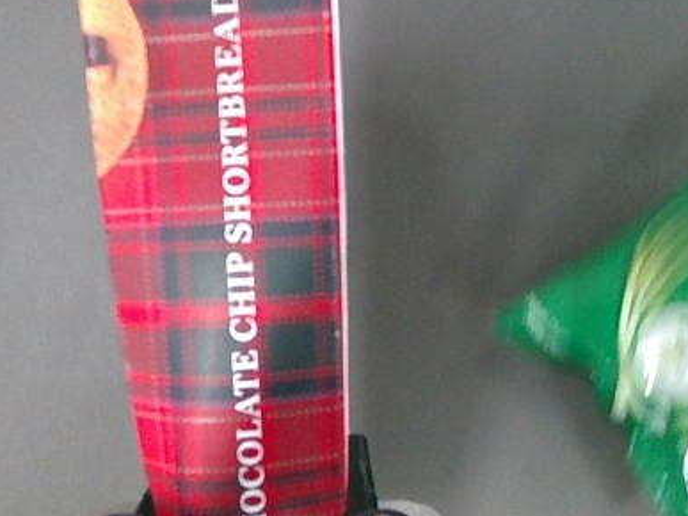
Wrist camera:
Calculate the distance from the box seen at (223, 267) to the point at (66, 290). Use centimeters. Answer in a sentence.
The direct distance between the box seen at (223, 267) and the point at (66, 290) works out to 24.6 cm.

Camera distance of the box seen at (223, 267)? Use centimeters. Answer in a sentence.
The estimated depth of the box seen at (223, 267) from the camera is 11.2 cm.

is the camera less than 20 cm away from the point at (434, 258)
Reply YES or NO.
NO

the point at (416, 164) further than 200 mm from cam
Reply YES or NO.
YES

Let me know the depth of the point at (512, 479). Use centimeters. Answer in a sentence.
The range from the camera to the point at (512, 479) is 35.8 cm.

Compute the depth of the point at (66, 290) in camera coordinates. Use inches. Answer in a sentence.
The range from the camera to the point at (66, 290) is 12.9 in.

